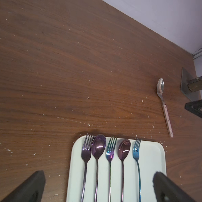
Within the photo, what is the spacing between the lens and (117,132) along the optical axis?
343 millimetres

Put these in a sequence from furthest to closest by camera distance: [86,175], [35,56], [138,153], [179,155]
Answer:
[179,155] → [138,153] → [35,56] → [86,175]

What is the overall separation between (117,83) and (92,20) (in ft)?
0.792

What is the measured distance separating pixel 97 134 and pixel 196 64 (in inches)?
33.18

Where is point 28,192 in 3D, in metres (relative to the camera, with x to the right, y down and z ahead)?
(-0.046, 0.054, 0.067)

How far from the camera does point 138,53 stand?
51.9cm

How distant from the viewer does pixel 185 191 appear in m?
0.411

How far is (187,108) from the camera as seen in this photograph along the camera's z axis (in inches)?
12.13

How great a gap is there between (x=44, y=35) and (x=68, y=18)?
114 mm

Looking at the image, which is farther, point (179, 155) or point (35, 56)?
point (179, 155)

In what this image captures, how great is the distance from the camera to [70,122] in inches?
11.09

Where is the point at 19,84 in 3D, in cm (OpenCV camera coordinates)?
(-18.4, -3.4, 25.2)

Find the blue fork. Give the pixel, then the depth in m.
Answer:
(136, 152), 0.342 m

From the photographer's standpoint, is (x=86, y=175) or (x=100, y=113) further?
(x=100, y=113)

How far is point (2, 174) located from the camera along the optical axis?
19.3cm

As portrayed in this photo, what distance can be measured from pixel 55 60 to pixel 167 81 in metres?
0.512

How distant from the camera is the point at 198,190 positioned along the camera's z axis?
17.69 inches

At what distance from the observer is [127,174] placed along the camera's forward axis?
31.5 centimetres
